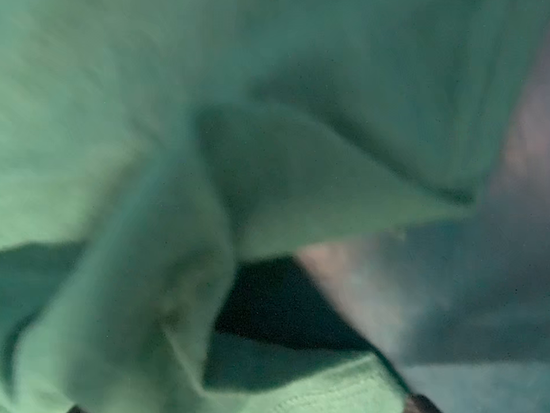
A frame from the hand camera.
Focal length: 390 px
Estimate depth: the surface at [252, 232]. 9.2 cm
Relative to the camera, is the surface at [319, 409] farther off than the surface at [416, 19]? Return a boolean. true
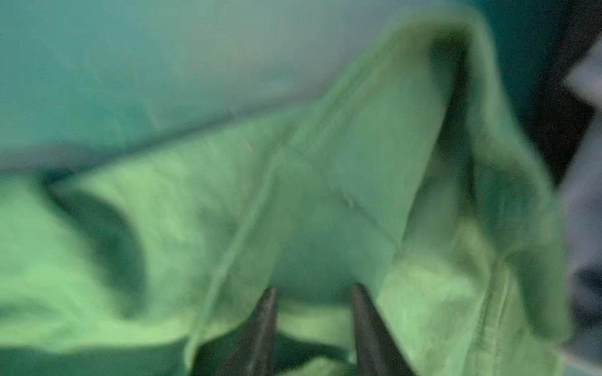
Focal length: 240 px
Estimate depth: the surface at [299, 262]. 9.5 cm
Relative to the camera, is the surface at [272, 229] farther off than the surface at [450, 324]? Return a boolean. false
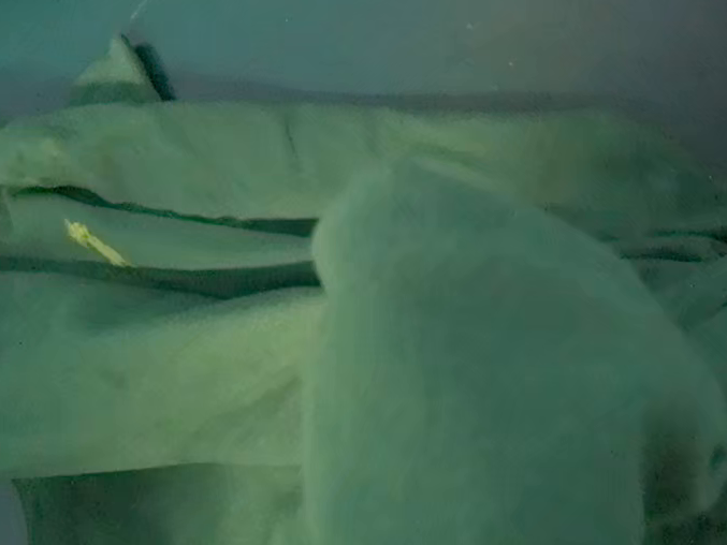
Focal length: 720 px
Estimate depth: the surface at [197, 454]. 31.7 cm
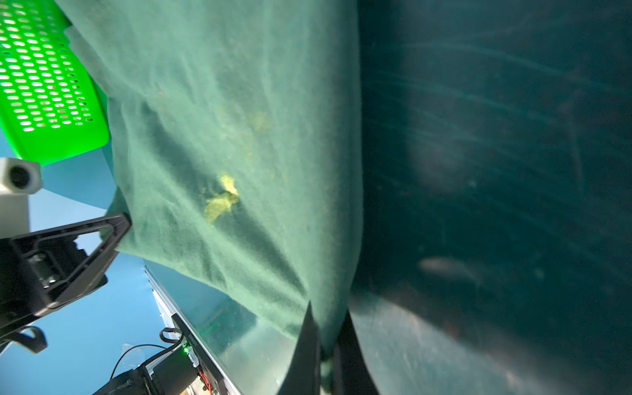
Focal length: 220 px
Estimate depth: the surface at [346, 283]. 8.3 cm
